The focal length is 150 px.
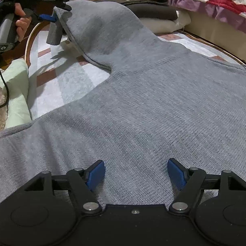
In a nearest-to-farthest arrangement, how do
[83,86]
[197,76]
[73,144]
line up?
[73,144] < [197,76] < [83,86]

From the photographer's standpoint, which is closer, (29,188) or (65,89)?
(29,188)

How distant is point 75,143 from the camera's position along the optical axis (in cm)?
17.8

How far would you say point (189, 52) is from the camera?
0.297 metres

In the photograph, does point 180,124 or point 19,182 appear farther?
point 180,124

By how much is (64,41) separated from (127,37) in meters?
0.331

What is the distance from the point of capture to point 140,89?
228 millimetres

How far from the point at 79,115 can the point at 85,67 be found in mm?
171

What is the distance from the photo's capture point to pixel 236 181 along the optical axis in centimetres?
6.5

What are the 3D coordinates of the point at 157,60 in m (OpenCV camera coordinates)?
(0.067, -0.126, 0.278)

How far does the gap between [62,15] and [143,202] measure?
0.432m

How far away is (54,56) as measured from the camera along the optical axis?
41.7 centimetres

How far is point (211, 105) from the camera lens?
18.1 cm

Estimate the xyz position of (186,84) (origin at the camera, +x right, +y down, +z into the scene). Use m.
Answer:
(0.100, -0.062, 0.218)

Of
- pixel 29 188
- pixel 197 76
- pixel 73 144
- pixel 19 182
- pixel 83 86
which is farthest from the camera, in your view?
pixel 83 86

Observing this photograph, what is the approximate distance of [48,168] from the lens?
15.0 cm

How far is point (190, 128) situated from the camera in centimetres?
17.2

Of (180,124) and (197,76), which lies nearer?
(180,124)

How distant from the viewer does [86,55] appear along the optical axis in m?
0.340

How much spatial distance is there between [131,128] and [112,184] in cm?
7.4

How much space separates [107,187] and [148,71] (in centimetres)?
20.6

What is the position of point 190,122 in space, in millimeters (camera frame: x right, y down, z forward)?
(84, -1, 176)

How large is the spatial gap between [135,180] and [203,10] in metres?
0.513
